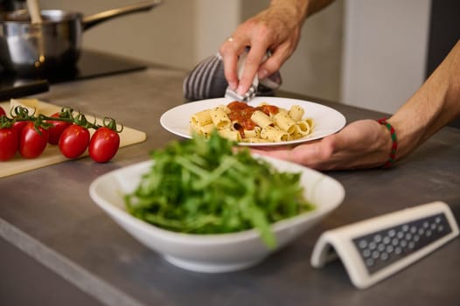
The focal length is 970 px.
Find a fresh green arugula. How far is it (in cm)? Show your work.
Location: (215, 190)
Edges: (126, 195), (313, 205)
Span in pixels = √((313 - 126)² + (205 - 195)²) = 187 px
Physical span ≈ 18.2 cm
Depth = focal length · physical span / span in pixels = 970 · 18.2 / 187 = 94.4 cm
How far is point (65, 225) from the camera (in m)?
1.082
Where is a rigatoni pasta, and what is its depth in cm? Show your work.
Location: (253, 122)
Edges: (190, 121), (313, 124)
Span in pixels = √((313 - 190)² + (124 - 121)²) = 123 px
Physical span ≈ 16.9 cm
Depth = focal length · physical span / span in pixels = 970 · 16.9 / 123 = 133.3 cm
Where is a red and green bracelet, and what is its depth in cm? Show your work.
Location: (393, 142)
Edges: (386, 118), (392, 164)
Span in pixels = √((392 - 386)² + (164 - 118)²) = 46 px
Physical span ≈ 6.0 cm
Depth = focal length · physical span / span in pixels = 970 · 6.0 / 46 = 126.5 cm
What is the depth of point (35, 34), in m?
1.670
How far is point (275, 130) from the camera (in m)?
1.288
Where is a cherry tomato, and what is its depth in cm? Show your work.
Location: (32, 141)
Edges: (28, 157), (34, 124)
Span in pixels = √((34 - 28)² + (157 - 124)²) = 34 px
Physical span ≈ 4.3 cm
Depth = focal length · physical span / span in pixels = 970 · 4.3 / 34 = 122.7 cm
